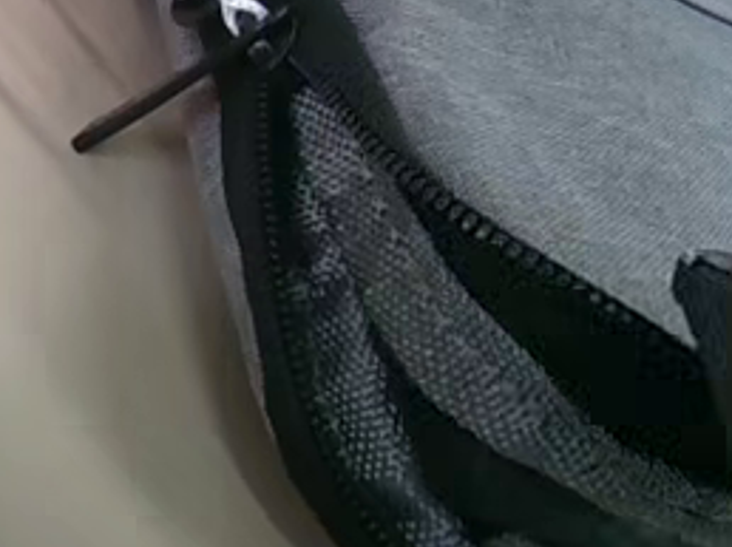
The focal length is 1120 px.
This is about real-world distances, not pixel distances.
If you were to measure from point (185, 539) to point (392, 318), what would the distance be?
3.3 cm

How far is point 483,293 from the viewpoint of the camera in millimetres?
122

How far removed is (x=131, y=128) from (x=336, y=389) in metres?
0.048

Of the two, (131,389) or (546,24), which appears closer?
(131,389)

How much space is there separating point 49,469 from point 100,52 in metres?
0.067

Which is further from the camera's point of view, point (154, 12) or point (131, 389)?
point (154, 12)

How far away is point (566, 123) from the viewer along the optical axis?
148mm

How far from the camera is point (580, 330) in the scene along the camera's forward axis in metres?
0.119

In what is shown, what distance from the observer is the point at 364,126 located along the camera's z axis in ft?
0.426

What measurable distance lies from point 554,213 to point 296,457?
1.59 inches

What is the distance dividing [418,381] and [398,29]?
0.049 metres

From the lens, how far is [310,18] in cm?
14.3

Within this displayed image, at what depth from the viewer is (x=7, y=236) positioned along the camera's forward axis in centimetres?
12.2

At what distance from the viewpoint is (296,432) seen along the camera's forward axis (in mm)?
129

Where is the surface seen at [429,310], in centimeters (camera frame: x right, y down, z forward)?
(0.7, 0.4, 12.4)

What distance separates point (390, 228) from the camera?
12.7 cm

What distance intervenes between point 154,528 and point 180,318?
0.028 m

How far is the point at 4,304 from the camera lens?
0.116 meters

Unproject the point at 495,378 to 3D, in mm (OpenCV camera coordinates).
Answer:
(13, 11, 122)

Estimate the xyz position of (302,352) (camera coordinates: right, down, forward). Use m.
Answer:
(-0.008, 0.009, 0.129)
